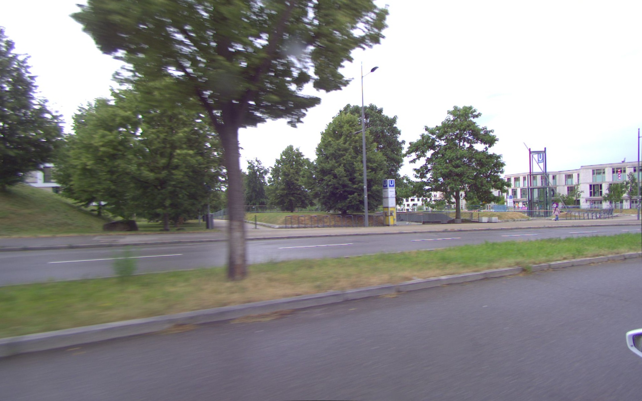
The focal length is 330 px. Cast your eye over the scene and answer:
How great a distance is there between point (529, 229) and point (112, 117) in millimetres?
23133

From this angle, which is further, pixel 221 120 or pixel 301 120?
pixel 301 120

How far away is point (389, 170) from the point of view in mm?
41743

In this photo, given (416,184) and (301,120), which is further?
(416,184)

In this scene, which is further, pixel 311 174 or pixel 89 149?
pixel 311 174

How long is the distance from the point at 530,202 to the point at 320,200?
48.3 m

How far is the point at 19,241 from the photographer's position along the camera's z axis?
11.1m

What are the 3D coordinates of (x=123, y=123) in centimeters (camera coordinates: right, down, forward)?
(-925, -356, 1526)

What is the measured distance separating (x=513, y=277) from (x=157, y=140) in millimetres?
14802

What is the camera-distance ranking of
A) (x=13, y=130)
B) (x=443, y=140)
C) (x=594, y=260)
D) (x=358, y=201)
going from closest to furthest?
1. (x=594, y=260)
2. (x=13, y=130)
3. (x=358, y=201)
4. (x=443, y=140)

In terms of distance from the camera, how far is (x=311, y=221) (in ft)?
82.3

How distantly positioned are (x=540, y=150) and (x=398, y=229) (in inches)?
2074

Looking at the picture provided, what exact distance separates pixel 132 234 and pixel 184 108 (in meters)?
10.3

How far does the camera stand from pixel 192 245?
11163mm

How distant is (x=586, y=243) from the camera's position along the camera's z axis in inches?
438

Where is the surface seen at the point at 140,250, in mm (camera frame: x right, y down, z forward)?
(-5587, 1410, 10070)

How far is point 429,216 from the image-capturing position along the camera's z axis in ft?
128

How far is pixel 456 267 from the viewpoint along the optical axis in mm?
6707

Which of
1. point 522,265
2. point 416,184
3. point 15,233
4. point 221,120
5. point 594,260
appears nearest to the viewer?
point 221,120

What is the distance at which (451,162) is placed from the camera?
96.9 feet

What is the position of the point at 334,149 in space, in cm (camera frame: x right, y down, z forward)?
(93, -421, 2680)

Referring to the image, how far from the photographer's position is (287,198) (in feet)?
136

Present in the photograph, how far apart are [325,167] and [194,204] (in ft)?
40.7
